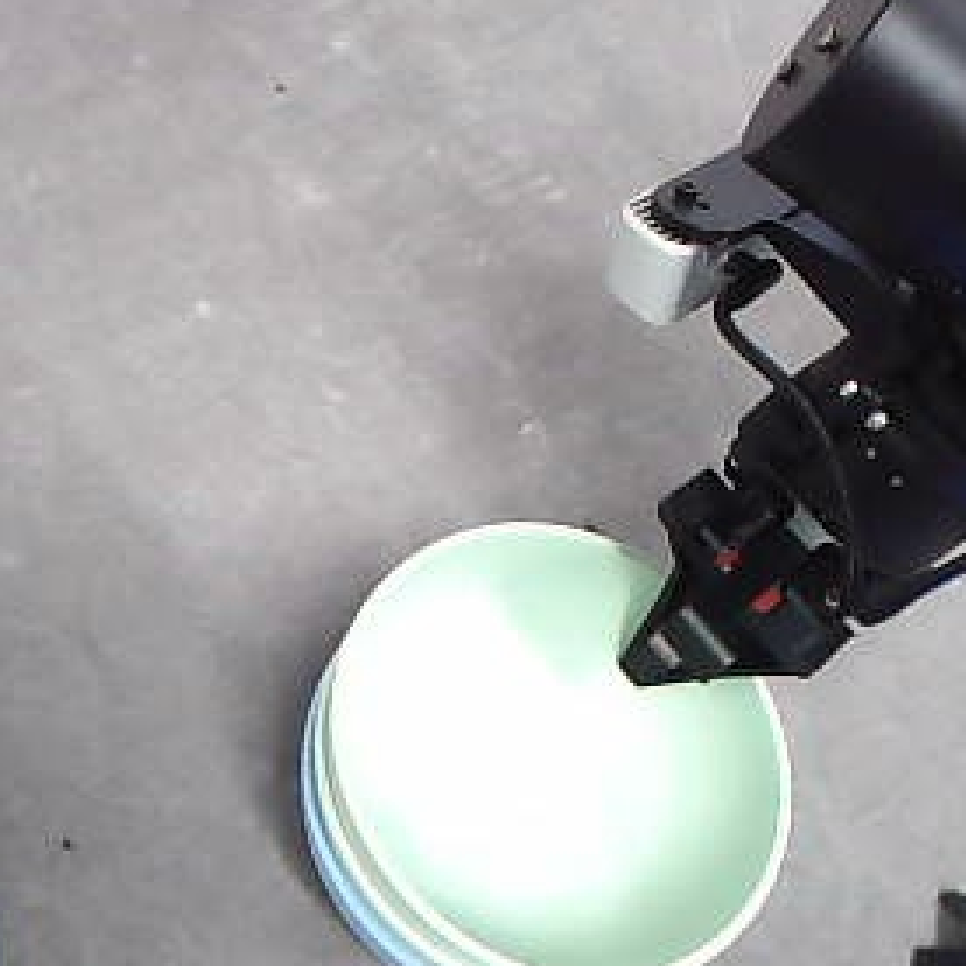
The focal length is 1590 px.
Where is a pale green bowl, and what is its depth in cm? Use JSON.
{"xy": [579, 824], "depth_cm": 51.5}
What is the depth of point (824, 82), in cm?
33.9
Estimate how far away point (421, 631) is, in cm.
52.6
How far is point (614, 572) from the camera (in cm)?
51.8
